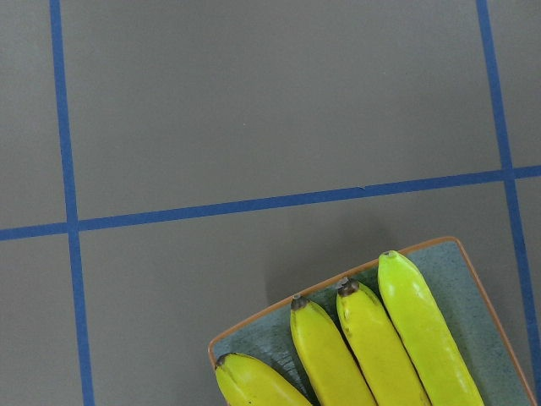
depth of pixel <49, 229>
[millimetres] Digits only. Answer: 362
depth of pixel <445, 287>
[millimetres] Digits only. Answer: 308
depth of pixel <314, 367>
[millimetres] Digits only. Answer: 289
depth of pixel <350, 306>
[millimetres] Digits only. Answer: 289
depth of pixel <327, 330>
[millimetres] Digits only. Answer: 290
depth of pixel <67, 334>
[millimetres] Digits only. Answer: 358
